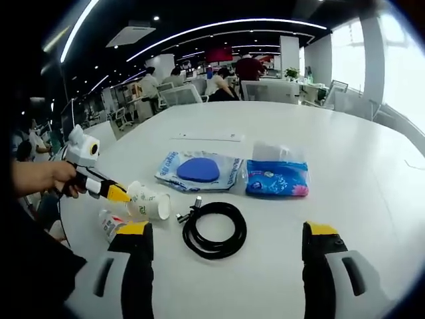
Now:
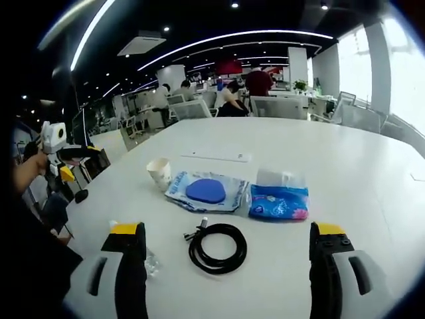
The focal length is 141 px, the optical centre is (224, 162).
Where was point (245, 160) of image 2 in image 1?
[238, 139]
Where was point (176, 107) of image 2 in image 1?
[166, 94]
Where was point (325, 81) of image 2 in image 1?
[317, 70]
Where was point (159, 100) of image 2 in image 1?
[148, 90]
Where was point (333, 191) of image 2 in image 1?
[331, 170]
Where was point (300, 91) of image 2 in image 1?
[291, 78]
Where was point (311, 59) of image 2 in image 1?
[303, 48]
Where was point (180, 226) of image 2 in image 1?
[172, 208]
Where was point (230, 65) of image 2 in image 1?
[220, 53]
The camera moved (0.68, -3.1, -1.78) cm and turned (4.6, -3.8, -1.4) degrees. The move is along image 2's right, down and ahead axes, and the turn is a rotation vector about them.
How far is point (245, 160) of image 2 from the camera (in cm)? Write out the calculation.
Match in image 1: (238, 139)
Lens distortion: small
With the camera's turn undone = (238, 139) rotated by (-4.6, 3.8, 1.4) degrees = (248, 151)
Disparity in y = 151 - 160 = -9 px, too small to triangulate
Depth ≈ 51.0 cm
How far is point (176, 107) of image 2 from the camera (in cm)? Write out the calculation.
Match in image 1: (166, 94)
Lens distortion: too large to triangulate
Depth ≈ 120.7 cm
